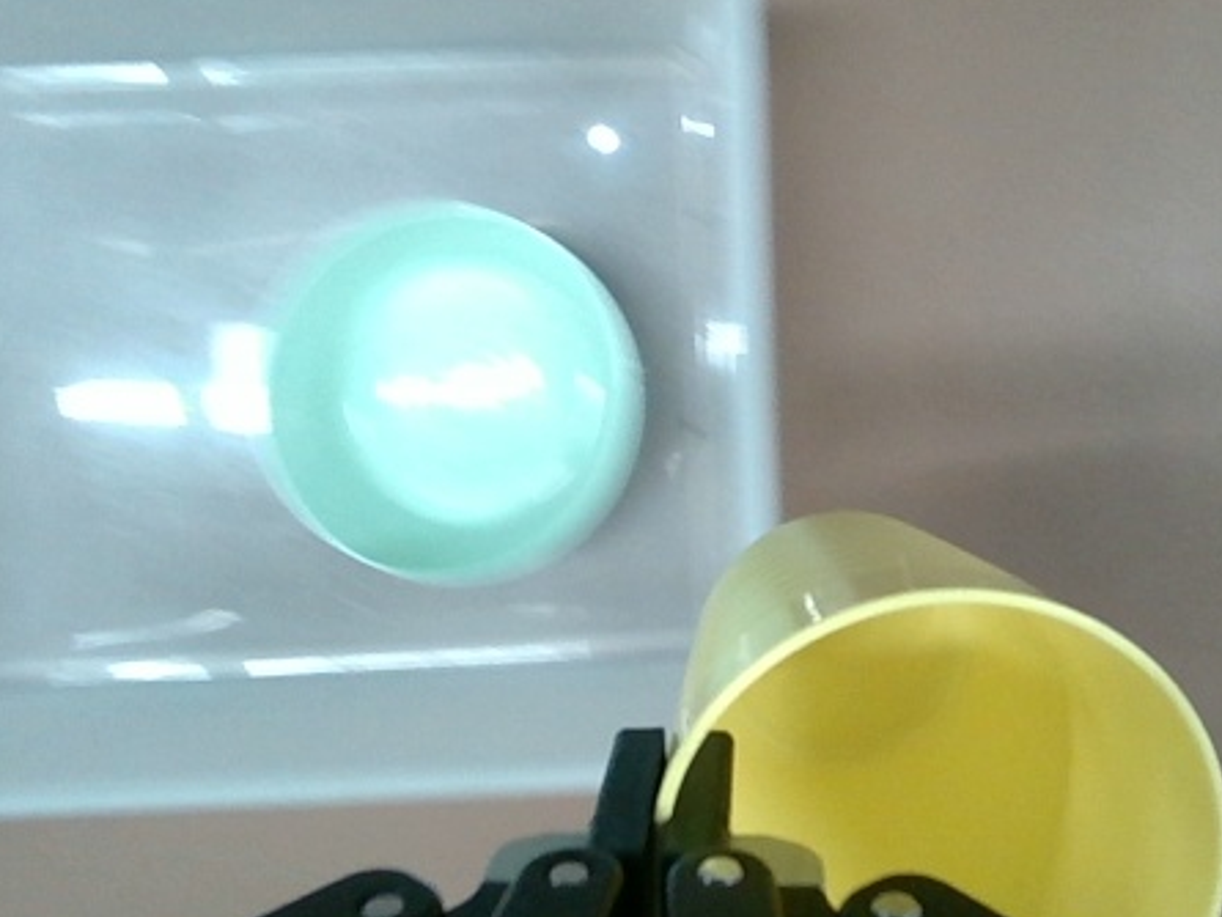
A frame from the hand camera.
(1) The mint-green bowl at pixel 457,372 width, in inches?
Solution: I'd put it at 4.9in.
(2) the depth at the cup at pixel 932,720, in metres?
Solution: Approximately 0.222m.
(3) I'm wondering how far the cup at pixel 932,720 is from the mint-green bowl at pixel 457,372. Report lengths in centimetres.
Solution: About 22.8cm.
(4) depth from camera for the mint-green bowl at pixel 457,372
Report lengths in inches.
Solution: About 15.0in from the camera.
